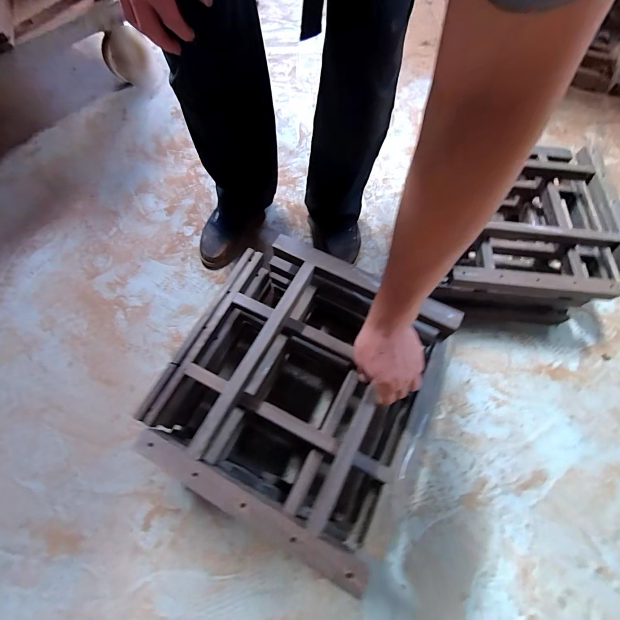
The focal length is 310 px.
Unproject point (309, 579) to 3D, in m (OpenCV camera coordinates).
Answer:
(0.000, 0.464, 0.533)

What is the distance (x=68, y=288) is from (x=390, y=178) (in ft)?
2.813

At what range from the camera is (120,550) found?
53.8cm

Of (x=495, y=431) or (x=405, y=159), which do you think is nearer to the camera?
(x=495, y=431)

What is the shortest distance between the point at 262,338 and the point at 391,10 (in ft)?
1.396

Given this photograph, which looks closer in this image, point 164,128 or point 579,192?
point 579,192

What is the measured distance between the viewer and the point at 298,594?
0.525 m

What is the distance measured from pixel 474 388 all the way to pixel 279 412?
44.0cm

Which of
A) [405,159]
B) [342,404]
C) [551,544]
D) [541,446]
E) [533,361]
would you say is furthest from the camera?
[405,159]

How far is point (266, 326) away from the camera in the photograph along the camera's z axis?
48.0 cm

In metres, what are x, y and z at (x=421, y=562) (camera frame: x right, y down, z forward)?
(0.199, 0.452, 0.554)

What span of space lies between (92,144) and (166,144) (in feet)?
0.712

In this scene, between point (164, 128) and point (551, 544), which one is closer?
point (551, 544)

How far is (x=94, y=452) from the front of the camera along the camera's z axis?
1.909ft

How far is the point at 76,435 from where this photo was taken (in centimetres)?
59.8

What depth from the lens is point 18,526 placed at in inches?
21.11

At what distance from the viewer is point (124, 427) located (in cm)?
59.6

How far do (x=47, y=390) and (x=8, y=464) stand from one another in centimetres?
13.6

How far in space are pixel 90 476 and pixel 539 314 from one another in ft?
3.245

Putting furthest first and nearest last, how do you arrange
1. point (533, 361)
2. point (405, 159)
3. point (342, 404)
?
point (405, 159) > point (533, 361) > point (342, 404)

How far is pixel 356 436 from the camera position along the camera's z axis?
0.414 m

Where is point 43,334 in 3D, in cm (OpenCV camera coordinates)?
(-58.0, 5.4, 67.5)

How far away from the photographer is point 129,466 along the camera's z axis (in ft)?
1.868
